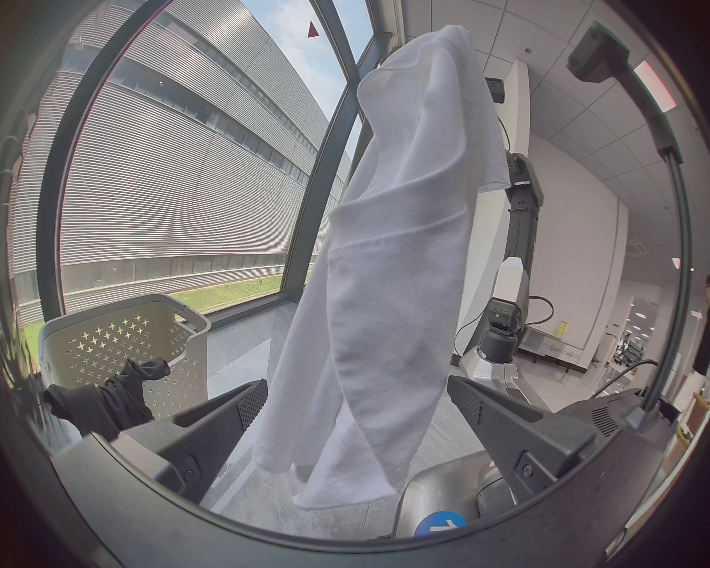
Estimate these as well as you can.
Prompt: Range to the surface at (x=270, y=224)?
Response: The surface at (x=270, y=224) sits about 116.5 cm away.

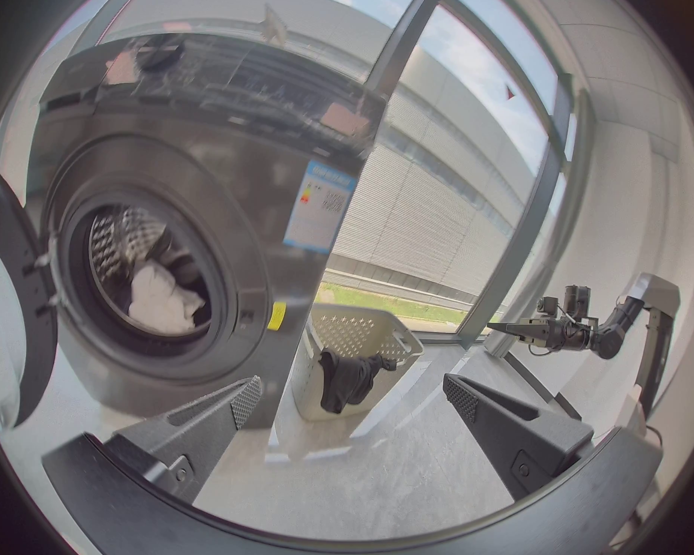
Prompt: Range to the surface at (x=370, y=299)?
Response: The surface at (x=370, y=299) sits about 104.9 cm away.

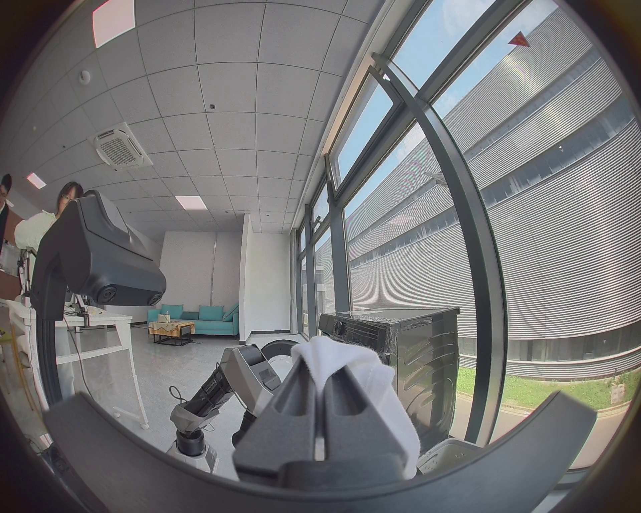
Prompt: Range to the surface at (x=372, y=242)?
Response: The surface at (x=372, y=242) sits about 151.4 cm away.

